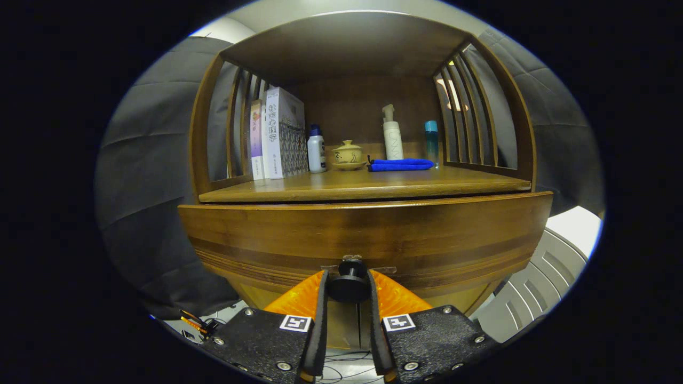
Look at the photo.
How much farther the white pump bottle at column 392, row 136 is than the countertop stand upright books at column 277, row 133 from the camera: 8.6 centimetres.
